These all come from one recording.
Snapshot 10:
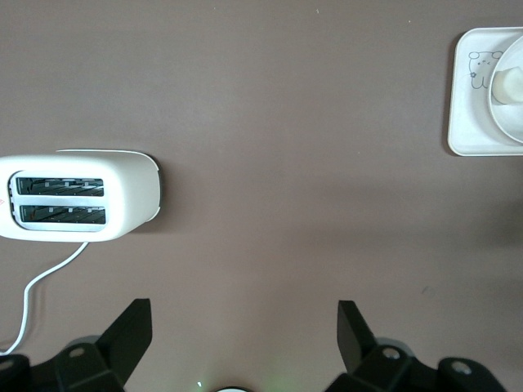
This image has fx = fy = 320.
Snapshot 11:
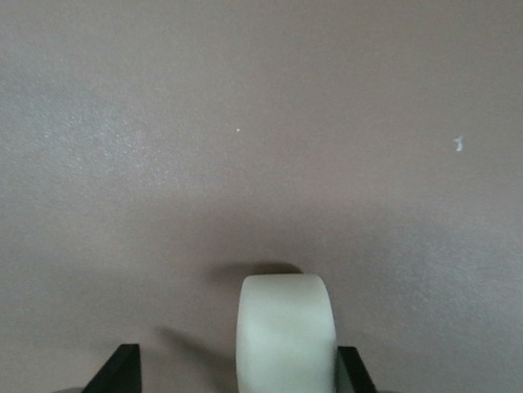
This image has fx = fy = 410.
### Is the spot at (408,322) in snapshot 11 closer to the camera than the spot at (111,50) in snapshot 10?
Yes.

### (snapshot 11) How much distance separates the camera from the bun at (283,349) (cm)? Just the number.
13.8

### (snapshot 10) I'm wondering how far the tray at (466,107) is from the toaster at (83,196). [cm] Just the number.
67.2

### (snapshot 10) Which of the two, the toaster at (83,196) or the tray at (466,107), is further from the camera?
tray

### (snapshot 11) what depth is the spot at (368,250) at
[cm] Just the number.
18.0

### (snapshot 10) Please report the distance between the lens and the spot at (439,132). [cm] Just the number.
58.9

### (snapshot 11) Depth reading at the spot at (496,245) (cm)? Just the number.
18.6

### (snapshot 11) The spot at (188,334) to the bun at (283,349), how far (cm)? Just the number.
5.3

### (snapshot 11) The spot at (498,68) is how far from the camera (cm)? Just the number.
18.6

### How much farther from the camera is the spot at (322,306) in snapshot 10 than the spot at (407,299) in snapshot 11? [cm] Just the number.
46.8

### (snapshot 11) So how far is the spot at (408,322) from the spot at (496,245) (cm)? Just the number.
5.5

